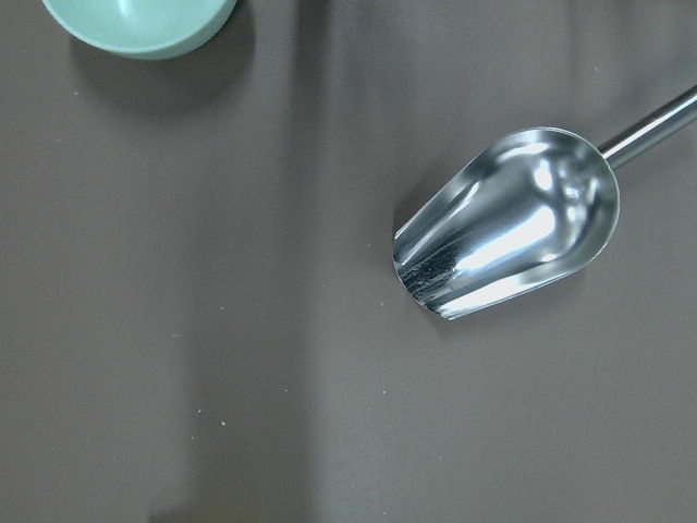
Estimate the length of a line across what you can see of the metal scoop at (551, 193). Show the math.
True size ≈ 9.6 cm
Edges: (525, 130), (583, 267)
Size in the image = √((583 - 525)² + (267 - 130)²) = 149 px
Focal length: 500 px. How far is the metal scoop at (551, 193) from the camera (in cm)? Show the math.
Depth = focal length × true size / size in the image = 500 × 9.6 / 149 = 32.2 cm
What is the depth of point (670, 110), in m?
0.316
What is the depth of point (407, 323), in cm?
36.1
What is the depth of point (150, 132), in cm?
36.6
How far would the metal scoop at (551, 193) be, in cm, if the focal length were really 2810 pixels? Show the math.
Depth = focal length × true size / size in the image = 2810 × 9.6 / 149 = 181.0 cm
